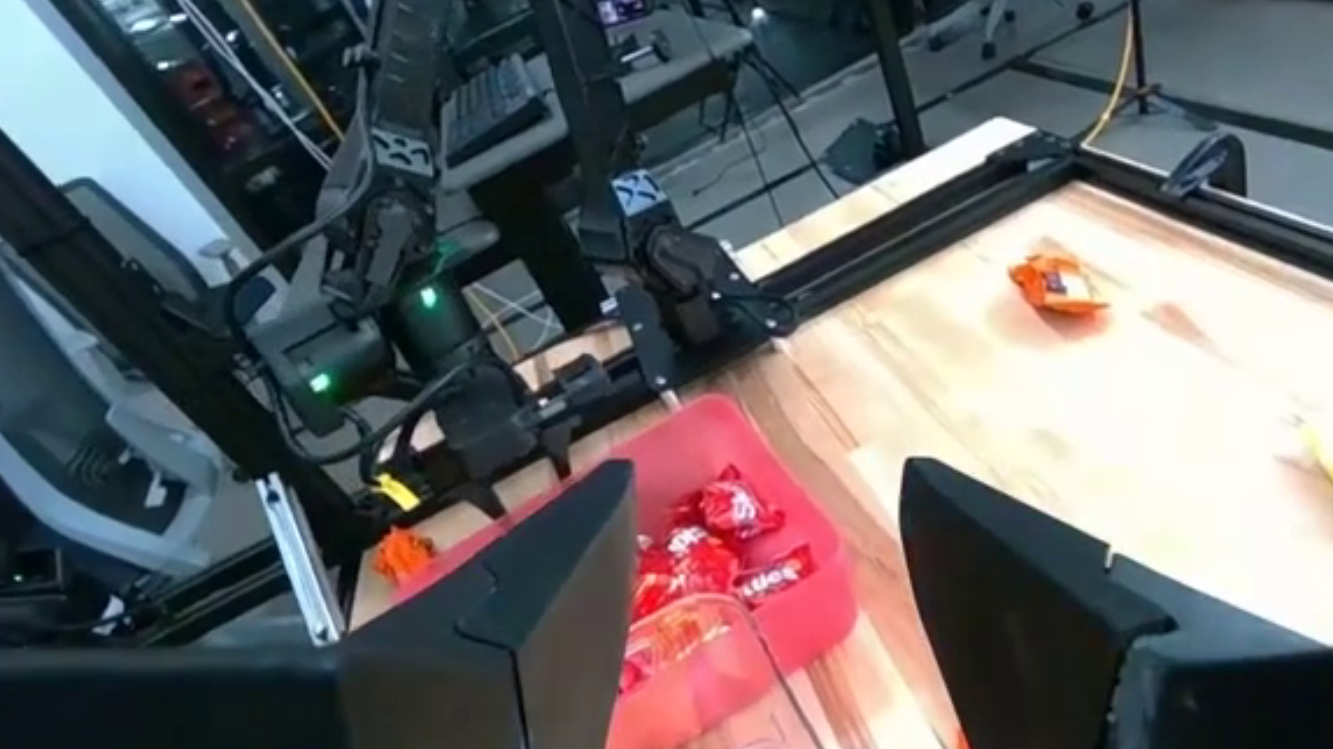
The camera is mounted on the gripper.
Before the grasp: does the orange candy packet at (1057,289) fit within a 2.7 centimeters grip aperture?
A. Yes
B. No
B.

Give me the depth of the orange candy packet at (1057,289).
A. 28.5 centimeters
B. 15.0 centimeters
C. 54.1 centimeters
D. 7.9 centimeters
C.

